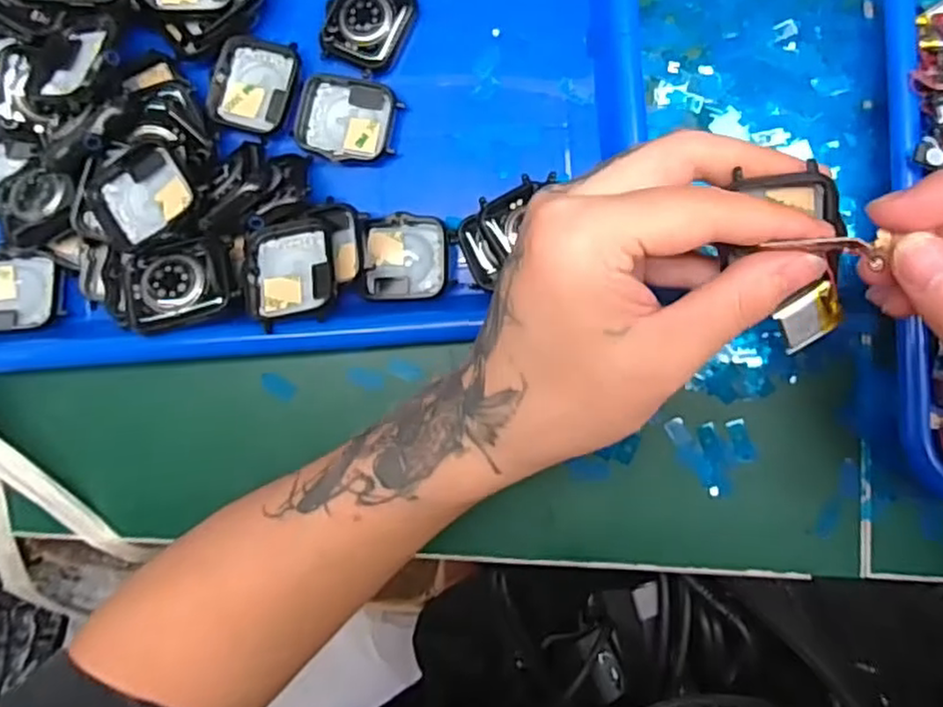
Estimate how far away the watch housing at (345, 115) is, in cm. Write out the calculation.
Opposite edges: (294, 120), (395, 120)
Physical size ≈ 4.7 cm
Size in pixels = 395 − 294 = 101 px
Focal length ≈ 680 px
Depth = focal length × physical size / size in pixels = 680 × 4.7 / 101 = 31.6 cm
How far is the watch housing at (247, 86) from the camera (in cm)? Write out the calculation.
Opposite edges: (264, 41), (239, 132)
Physical size ≈ 4.4 cm
Size in pixels = √((264 − 239)² + (132 − 41)²) = 94 px
Depth = focal length × physical size / size in pixels = 680 × 4.4 / 94 = 31.8 cm
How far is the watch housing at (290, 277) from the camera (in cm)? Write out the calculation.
Opposite edges: (290, 222), (290, 318)
Physical size ≈ 4.2 cm
Size in pixels = 318 − 222 = 96 px
Depth = focal length × physical size / size in pixels = 680 × 4.2 / 96 = 29.8 cm
